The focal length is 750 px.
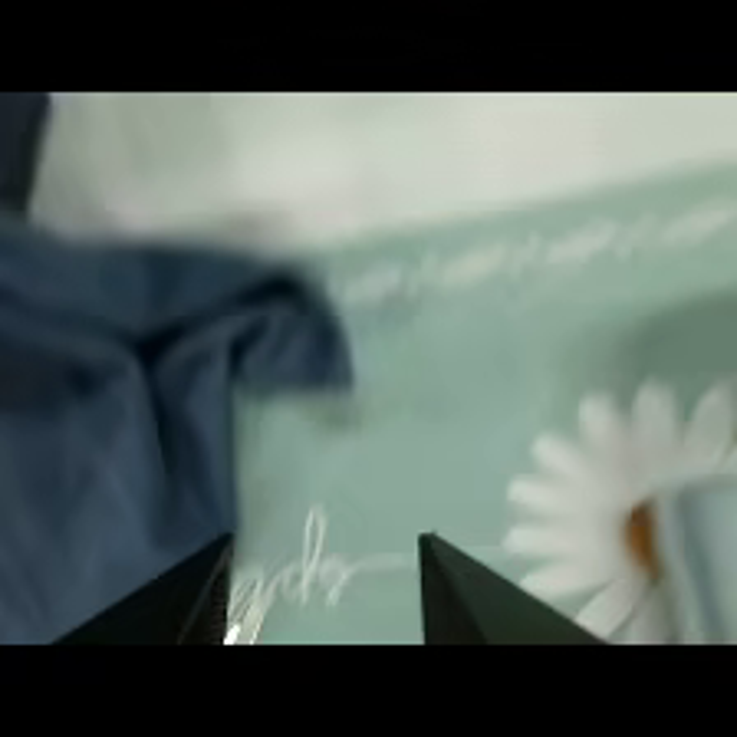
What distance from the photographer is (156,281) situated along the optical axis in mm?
308

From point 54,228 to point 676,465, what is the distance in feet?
0.853

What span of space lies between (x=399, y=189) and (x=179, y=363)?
0.115 metres

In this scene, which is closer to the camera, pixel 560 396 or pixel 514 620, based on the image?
pixel 514 620

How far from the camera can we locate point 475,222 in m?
0.268

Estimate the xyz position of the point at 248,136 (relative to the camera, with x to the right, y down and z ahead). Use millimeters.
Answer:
(-27, -101, 280)

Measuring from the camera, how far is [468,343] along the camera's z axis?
0.921ft

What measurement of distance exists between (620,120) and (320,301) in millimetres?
120

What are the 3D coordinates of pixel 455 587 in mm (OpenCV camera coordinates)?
(29, 38, 162)

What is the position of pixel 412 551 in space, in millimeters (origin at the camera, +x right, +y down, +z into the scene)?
(39, 59, 315)

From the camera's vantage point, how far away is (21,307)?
32.7cm

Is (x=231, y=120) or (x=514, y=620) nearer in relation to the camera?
(x=514, y=620)

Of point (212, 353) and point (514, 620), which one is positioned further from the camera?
point (212, 353)

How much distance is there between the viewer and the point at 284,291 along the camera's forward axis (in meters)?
0.294

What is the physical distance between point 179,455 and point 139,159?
123mm

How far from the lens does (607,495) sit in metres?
0.283

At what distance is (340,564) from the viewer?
327 millimetres

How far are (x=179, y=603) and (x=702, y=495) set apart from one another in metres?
0.210

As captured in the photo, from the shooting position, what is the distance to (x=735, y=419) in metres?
0.263

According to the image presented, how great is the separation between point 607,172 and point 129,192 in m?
0.177

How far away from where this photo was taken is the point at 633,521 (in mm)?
285
